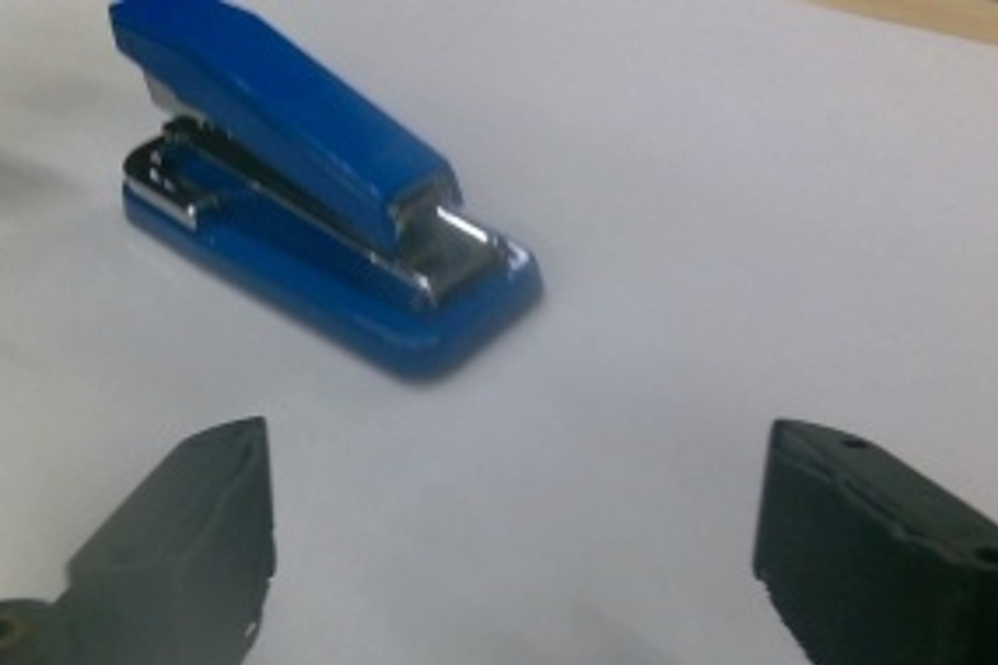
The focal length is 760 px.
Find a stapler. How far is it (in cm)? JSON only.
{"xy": [285, 183], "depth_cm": 19.5}
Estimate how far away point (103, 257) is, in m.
0.22
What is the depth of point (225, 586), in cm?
7.8
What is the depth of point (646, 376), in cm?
17.8
